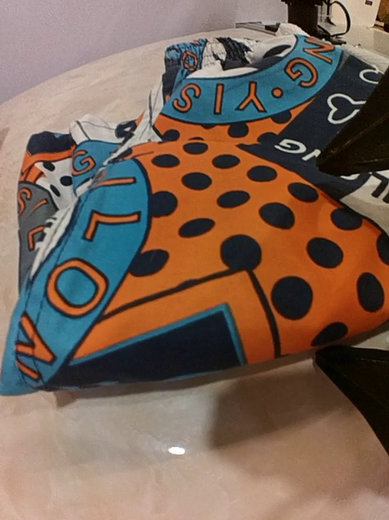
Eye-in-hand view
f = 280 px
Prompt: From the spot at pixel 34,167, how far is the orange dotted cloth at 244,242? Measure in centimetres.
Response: 15.7 centimeters

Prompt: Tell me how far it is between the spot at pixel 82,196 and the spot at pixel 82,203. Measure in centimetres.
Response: 0.5 centimeters

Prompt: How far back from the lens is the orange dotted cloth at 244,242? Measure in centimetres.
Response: 8.2 centimeters

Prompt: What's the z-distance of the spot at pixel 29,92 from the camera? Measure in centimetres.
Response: 41.8 centimeters

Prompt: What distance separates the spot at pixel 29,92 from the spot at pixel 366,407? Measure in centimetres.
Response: 64.3 centimeters

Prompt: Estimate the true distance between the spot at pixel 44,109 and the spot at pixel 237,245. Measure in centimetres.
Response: 38.7 centimeters

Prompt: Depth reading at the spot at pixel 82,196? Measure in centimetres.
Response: 10.3 centimeters

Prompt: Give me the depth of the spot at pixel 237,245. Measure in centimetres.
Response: 8.2 centimeters

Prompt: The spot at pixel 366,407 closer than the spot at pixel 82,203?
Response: yes

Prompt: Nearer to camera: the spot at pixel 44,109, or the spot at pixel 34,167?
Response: the spot at pixel 34,167

